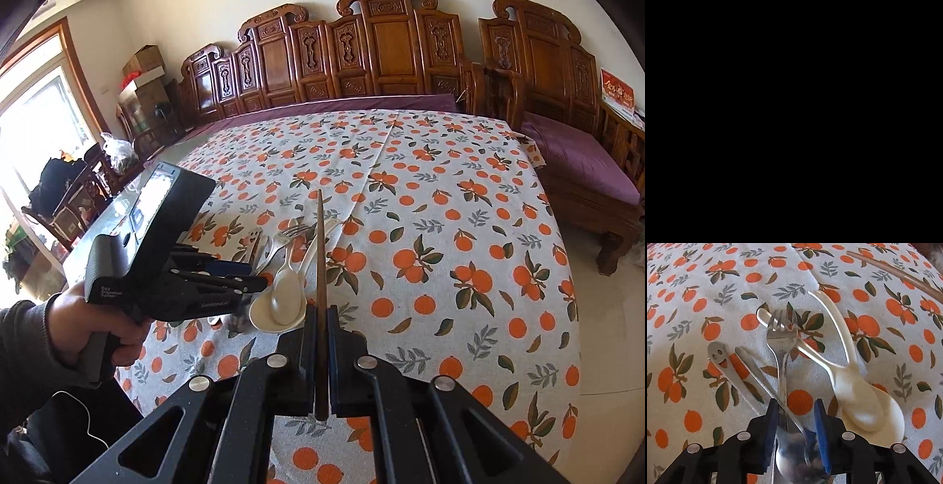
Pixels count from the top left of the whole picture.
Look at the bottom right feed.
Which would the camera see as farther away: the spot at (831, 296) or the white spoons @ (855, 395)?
Between the spot at (831, 296) and the white spoons @ (855, 395), the more distant from the lens is the spot at (831, 296).

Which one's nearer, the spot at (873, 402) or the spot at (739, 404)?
Comparing how far the spot at (873, 402) and the spot at (739, 404) are from the camera, the nearer is the spot at (873, 402).

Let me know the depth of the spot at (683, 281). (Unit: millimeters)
The spot at (683, 281) has a depth from the camera of 200 mm.

